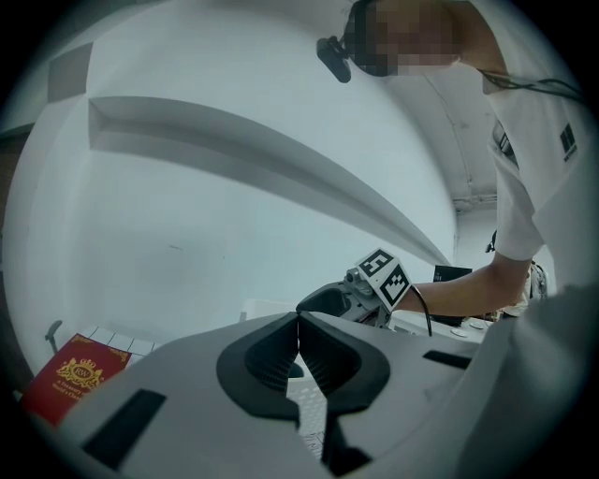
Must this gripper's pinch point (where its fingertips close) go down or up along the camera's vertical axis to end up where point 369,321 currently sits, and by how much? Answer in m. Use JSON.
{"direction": "down", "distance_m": 0.082}

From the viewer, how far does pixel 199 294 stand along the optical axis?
17.20 inches

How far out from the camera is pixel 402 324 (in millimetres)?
974

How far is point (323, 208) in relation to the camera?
27.12 inches

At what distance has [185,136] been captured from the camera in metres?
0.387

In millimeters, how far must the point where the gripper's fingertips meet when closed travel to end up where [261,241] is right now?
470

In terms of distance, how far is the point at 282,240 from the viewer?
0.589 metres

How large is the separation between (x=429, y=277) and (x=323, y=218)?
7.098ft

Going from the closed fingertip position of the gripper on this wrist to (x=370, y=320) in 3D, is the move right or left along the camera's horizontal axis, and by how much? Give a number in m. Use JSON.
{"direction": "right", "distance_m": 0.107}

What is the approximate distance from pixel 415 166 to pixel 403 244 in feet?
2.380

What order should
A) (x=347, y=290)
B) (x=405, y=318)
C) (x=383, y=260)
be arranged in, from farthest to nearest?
(x=405, y=318) → (x=347, y=290) → (x=383, y=260)

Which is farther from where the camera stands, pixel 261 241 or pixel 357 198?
pixel 357 198

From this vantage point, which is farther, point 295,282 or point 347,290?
point 295,282

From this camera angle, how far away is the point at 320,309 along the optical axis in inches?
10.99

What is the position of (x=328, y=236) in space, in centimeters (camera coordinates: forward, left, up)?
(70.3, -13.9, 1.7)

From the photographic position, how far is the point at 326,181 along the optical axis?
67.2cm

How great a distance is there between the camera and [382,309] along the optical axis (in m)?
0.191

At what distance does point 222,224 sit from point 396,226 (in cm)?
123.0

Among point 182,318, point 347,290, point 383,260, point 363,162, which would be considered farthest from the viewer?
point 363,162

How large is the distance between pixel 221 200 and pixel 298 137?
1.174ft

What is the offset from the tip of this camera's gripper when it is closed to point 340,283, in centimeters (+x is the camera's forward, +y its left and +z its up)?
(17.7, -7.6, -4.1)

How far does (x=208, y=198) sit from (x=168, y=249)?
0.753 feet

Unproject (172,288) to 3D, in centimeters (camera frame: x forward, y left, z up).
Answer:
(39.1, 45.8, -17.7)

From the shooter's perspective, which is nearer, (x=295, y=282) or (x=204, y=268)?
(x=204, y=268)

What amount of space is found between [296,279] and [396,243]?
3.098 feet

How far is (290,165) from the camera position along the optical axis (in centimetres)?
59.1

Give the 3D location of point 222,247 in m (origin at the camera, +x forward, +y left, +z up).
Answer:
(0.479, 0.285, -0.029)
